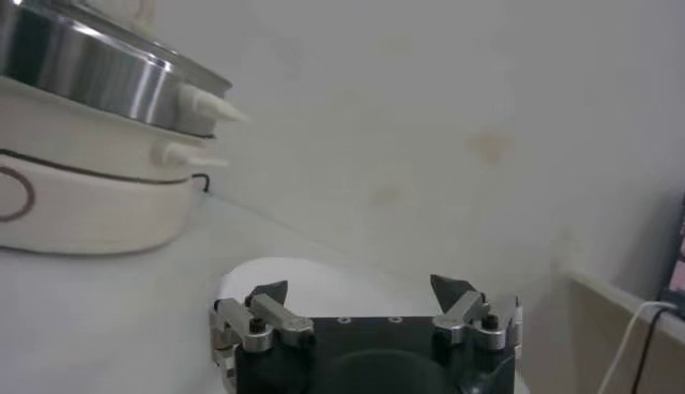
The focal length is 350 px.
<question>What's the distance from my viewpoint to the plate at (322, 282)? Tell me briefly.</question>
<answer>The depth of the plate at (322, 282) is 501 mm.</answer>
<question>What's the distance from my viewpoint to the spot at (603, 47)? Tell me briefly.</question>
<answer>The depth of the spot at (603, 47) is 658 mm.</answer>
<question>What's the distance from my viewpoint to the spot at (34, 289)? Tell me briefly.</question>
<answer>The depth of the spot at (34, 289) is 288 mm.</answer>
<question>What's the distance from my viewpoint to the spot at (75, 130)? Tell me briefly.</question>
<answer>The depth of the spot at (75, 130) is 306 mm.</answer>
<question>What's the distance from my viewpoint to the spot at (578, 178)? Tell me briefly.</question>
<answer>The depth of the spot at (578, 178) is 690 mm.</answer>
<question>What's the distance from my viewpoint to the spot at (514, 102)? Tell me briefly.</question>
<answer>The depth of the spot at (514, 102) is 681 mm.</answer>
